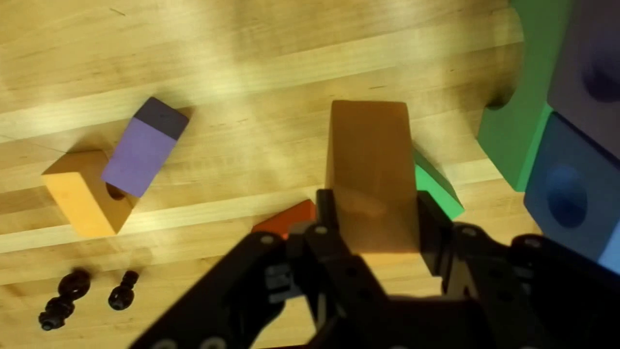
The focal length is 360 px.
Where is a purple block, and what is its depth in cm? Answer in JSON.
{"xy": [145, 146], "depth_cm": 28.6}
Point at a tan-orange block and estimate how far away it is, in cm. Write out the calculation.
Pixel: (371, 166)
Edge pixels: (365, 102), (375, 252)
Size in pixels = sqrt((375 - 365)**2 + (252 - 102)**2) = 150 px
Actual size ~ 7.1 cm
Depth = focal length * actual size / size in pixels = 360 * 7.1 / 150 = 17.0 cm
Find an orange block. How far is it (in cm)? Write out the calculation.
Pixel: (95, 206)
Edge pixels: (67, 154), (109, 235)
Size in pixels = sqrt((109 - 67)**2 + (235 - 154)**2) = 91 px
Actual size ~ 8.4 cm
Depth = focal length * actual size / size in pixels = 360 * 8.4 / 91 = 33.2 cm
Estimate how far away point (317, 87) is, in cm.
29.6
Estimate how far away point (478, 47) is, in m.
0.276
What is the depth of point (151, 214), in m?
0.381
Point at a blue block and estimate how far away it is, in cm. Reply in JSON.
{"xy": [573, 184], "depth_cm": 20.6}
